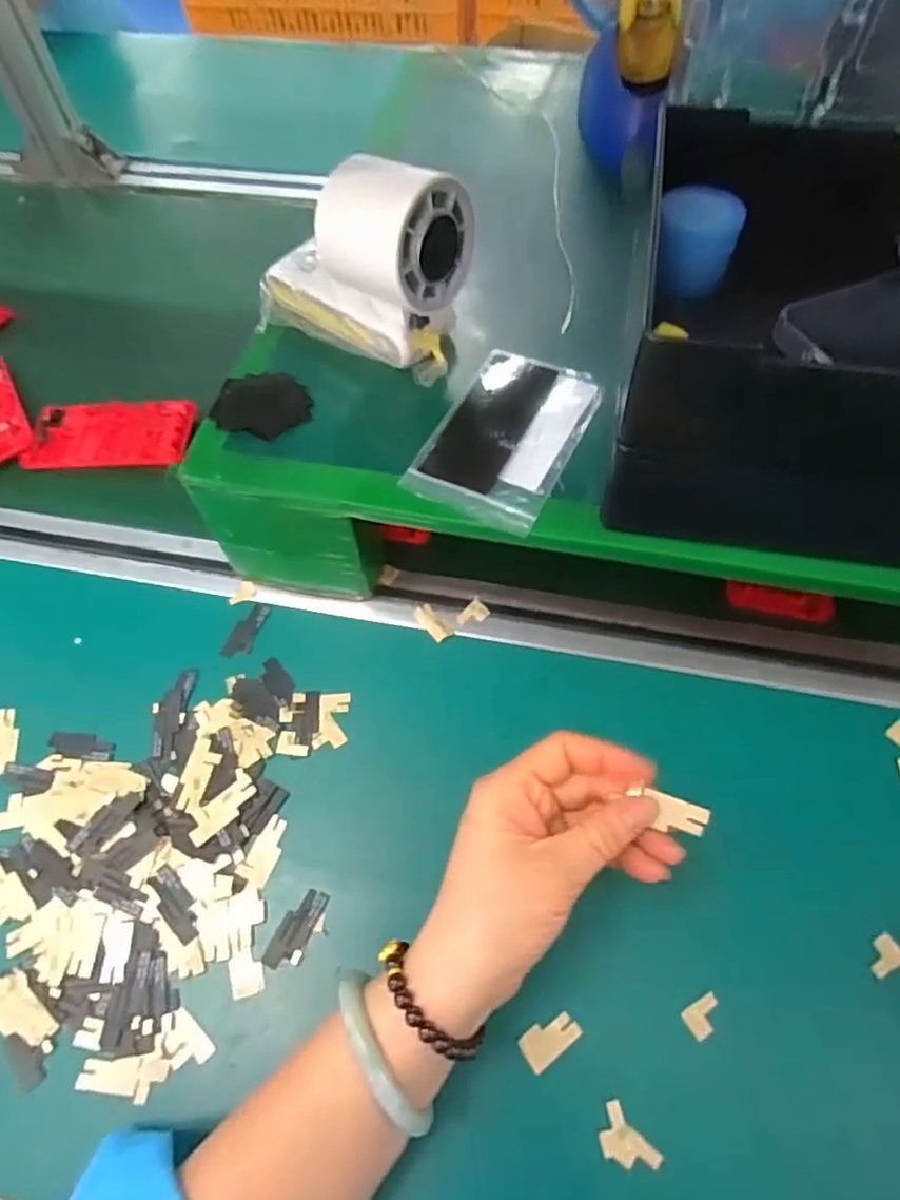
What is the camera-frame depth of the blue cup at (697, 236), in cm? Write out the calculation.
Edges: (701, 185), (701, 300)
Real span across the line of sight ~ 5.1 cm
Span in pixels = 300 - 185 = 115 px
Focal length ~ 670 px
Distance from the camera = focal length * real span / span in pixels = 670 * 5.1 / 115 = 29.7 cm
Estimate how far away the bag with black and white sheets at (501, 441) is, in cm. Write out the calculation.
Edges: (548, 364), (465, 514)
Real span across the line of sight ~ 8.9 cm
Span in pixels = sqrt((548 - 465)**2 + (514 - 364)**2) = 171 px
Distance from the camera = focal length * real span / span in pixels = 670 * 8.9 / 171 = 34.9 cm
